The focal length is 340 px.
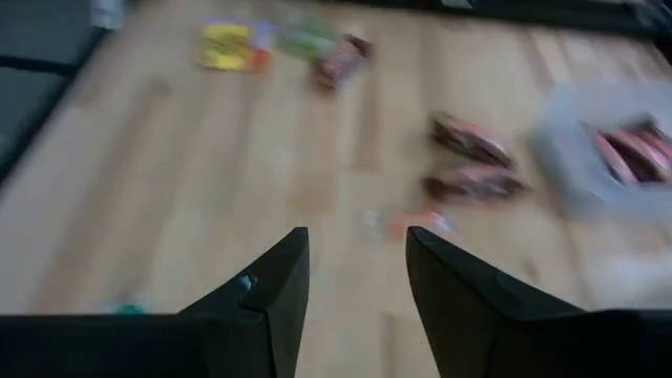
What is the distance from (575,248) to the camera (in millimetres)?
302

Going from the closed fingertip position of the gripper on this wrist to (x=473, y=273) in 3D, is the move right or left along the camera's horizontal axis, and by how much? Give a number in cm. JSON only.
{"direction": "right", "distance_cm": 1.9}

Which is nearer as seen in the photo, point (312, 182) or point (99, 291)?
point (99, 291)

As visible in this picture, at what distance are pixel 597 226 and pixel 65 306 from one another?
1.459 ft

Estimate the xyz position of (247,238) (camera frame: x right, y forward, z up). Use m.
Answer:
(-0.072, 0.280, -0.042)

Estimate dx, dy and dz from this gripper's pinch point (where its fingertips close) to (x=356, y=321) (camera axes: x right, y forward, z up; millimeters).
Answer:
(5, 143, -81)

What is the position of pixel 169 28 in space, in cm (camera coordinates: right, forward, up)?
(-20.6, 42.2, 19.7)

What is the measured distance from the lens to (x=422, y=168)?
33.5cm

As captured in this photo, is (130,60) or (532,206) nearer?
(532,206)

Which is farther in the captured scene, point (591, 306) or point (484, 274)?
point (591, 306)

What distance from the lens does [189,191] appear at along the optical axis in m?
0.299

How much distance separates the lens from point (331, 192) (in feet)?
1.021

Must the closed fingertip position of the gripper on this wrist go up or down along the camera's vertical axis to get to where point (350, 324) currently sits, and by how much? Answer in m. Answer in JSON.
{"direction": "down", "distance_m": 0.082}

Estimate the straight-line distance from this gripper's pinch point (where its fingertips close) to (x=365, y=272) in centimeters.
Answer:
17.2

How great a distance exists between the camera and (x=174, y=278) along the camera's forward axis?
0.844 feet

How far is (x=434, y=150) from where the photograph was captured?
34.9 cm

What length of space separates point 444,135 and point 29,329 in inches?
13.28

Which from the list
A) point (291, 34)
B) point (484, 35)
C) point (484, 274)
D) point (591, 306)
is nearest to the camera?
point (484, 274)

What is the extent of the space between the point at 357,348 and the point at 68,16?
0.539 metres

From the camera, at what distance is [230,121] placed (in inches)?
13.68

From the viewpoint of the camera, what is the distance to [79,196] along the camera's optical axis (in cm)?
28.7

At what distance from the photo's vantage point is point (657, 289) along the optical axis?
28.7 centimetres

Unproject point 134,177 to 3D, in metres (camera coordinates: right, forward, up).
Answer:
(-0.178, 0.301, 0.008)

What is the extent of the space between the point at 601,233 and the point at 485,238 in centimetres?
11.4

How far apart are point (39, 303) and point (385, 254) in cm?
25.6

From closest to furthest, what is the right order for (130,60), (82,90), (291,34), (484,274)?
(484,274)
(82,90)
(130,60)
(291,34)

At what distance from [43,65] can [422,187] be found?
17.26 inches
